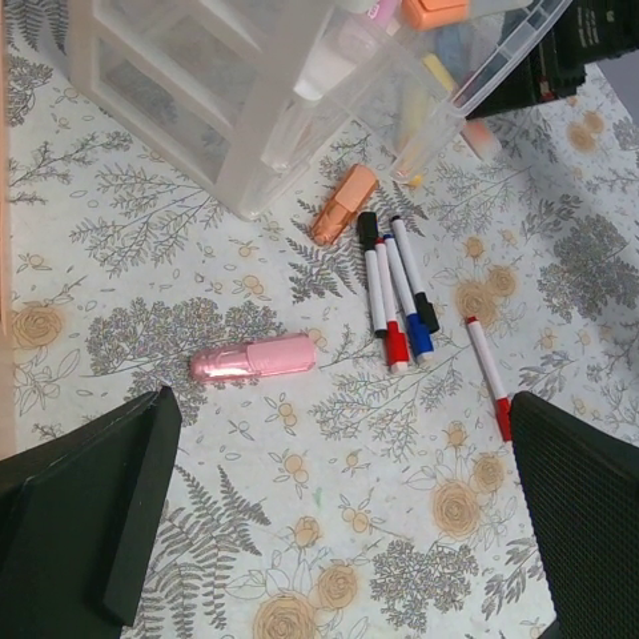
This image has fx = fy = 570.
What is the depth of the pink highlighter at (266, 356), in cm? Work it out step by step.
Actual span ≈ 8.4 cm
Opposite edges: (191, 366), (314, 351)
Apparent span = √((314 - 191)² + (366 - 351)²) = 124 px
Depth = focal length · actual span / apparent span = 570 · 8.4 / 124 = 38.6 cm
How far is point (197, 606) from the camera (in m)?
0.332
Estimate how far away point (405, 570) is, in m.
0.389
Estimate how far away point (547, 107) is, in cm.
63.0
